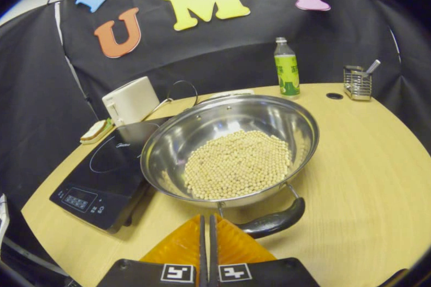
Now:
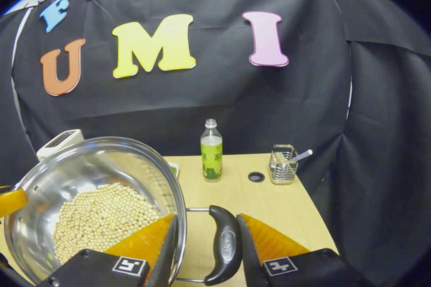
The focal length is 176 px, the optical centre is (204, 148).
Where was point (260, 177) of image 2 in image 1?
[338, 96]
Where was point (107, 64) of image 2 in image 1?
[166, 21]
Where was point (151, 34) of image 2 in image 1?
out of view
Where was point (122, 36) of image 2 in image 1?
[174, 0]
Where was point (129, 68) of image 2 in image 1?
[188, 21]
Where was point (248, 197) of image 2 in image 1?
[334, 110]
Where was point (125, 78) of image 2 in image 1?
[187, 29]
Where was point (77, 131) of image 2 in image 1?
[141, 79]
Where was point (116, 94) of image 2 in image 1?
[179, 44]
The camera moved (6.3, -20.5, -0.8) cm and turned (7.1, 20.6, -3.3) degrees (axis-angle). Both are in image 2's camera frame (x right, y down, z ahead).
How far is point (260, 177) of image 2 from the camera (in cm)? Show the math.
In image 1: (338, 96)
Lens distortion: too large to triangulate
Depth ≈ 54.4 cm
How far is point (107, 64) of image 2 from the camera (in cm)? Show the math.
In image 1: (166, 21)
Lens distortion: too large to triangulate
Depth ≈ 60.8 cm
